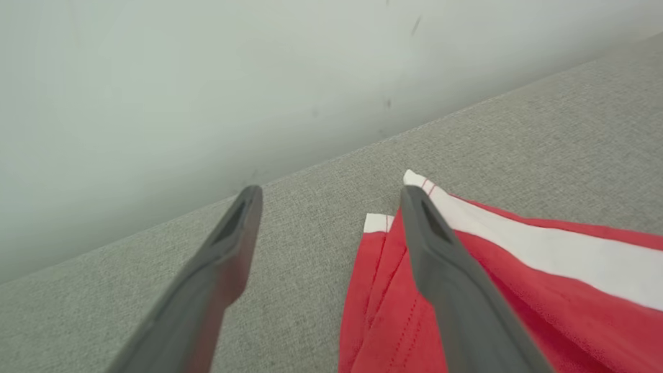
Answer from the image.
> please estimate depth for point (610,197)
That's 0.194 m.
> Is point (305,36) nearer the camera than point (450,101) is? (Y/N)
Y
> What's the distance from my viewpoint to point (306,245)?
About 0.203 m from the camera.
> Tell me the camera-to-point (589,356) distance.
Approximately 0.141 m.
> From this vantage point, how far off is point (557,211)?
It's 0.193 m away.
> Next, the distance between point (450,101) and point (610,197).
Best guess: 0.242 m.
